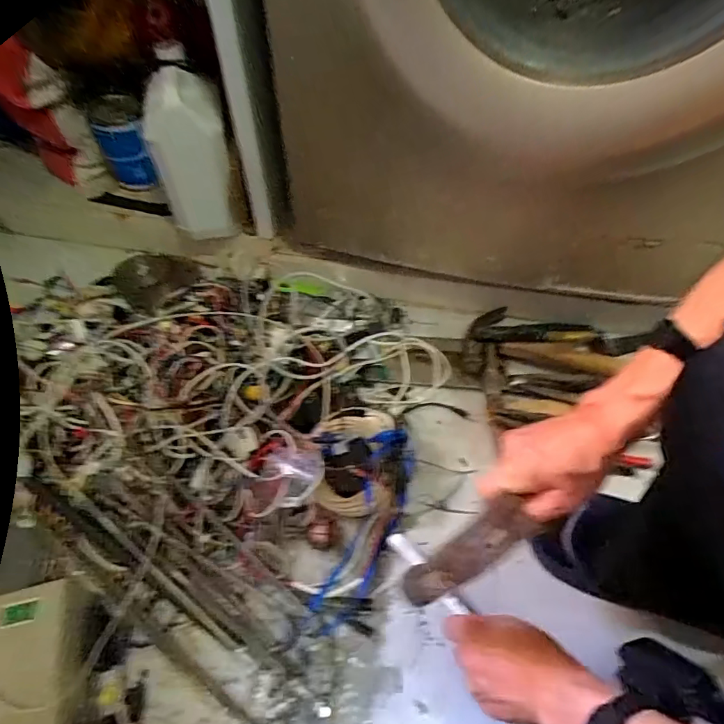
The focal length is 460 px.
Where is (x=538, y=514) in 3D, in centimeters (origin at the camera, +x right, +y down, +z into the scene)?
(15.5, 13.3, 40.3)

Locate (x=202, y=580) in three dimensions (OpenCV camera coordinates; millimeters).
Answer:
(-176, 241, 507)

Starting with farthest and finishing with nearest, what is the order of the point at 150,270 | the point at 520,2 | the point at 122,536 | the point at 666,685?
the point at 150,270 > the point at 122,536 > the point at 520,2 > the point at 666,685

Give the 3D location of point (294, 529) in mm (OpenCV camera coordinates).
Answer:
(-82, 201, 553)

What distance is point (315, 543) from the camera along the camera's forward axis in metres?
0.534

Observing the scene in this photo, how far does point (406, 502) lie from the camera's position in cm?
57.9

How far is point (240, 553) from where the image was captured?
1.727ft

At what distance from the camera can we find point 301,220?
713mm

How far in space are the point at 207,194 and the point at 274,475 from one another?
43.7cm

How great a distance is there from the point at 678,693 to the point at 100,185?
3.432 ft

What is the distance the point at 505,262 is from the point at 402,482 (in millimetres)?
327

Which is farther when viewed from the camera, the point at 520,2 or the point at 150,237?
the point at 150,237

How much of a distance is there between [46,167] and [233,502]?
0.740m

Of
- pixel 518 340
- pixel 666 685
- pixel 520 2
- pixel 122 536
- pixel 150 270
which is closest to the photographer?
pixel 666 685

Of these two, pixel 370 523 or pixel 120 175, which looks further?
pixel 120 175

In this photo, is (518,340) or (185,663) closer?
(185,663)

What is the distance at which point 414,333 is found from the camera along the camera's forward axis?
29.15 inches

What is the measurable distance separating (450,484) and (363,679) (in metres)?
0.238

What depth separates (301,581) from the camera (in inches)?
20.79

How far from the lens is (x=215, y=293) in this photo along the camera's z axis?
0.770 meters

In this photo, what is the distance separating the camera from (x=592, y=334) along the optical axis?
27.13 inches

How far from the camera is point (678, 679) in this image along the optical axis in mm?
317

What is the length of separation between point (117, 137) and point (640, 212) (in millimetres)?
806
